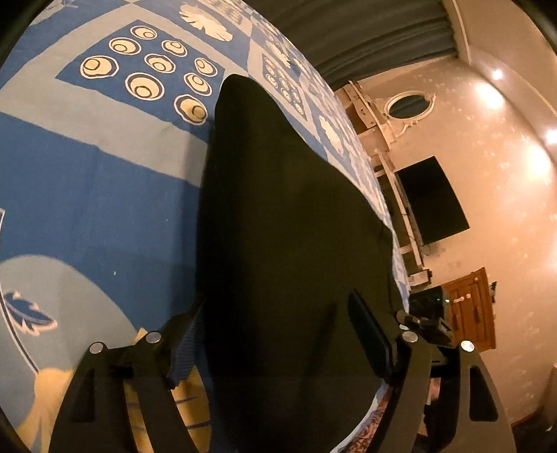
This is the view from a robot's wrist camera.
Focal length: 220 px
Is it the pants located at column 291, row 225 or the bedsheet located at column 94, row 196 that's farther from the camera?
The pants.
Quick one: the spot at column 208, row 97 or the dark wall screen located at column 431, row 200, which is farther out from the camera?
The dark wall screen located at column 431, row 200.
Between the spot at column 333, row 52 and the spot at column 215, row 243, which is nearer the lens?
The spot at column 215, row 243.
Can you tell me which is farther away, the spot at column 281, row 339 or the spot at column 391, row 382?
The spot at column 281, row 339.
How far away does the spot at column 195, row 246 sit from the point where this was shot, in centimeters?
11.9cm.
